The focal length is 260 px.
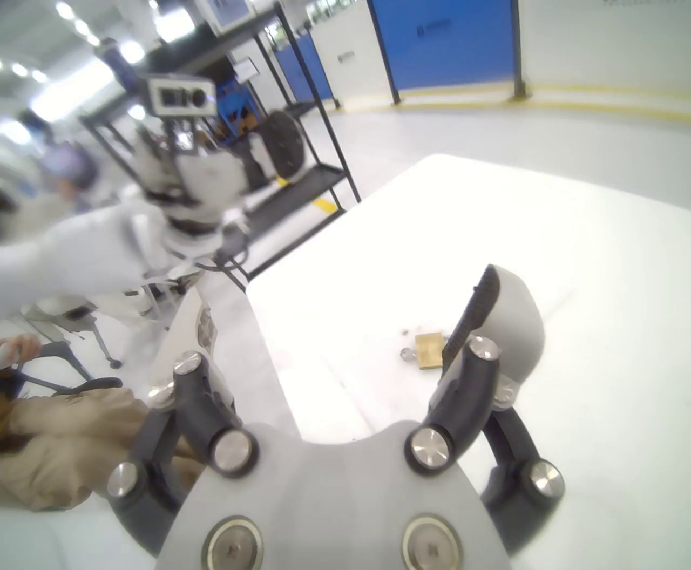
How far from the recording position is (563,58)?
156.0cm

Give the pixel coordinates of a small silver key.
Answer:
(405,354)

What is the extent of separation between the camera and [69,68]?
296.9cm

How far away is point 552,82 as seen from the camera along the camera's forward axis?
171.6 cm

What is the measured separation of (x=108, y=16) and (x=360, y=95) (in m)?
3.37

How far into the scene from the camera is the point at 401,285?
1.363 feet

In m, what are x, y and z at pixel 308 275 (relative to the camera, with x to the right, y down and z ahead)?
(-0.063, -0.001, 0.535)

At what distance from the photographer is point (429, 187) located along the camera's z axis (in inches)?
22.32

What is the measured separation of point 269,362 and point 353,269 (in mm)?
982

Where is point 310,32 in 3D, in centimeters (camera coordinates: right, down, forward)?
(-37.8, -331.1, 335.5)

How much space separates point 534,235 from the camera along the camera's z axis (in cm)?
37.5

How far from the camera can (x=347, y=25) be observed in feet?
9.23

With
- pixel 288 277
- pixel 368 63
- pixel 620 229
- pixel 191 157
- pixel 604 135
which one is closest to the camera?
pixel 191 157

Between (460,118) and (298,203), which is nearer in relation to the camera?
(298,203)

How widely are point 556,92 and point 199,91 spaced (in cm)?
252.5

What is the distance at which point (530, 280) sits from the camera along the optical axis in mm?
331

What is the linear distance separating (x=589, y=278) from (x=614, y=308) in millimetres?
47

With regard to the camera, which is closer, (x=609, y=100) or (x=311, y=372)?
(x=311, y=372)
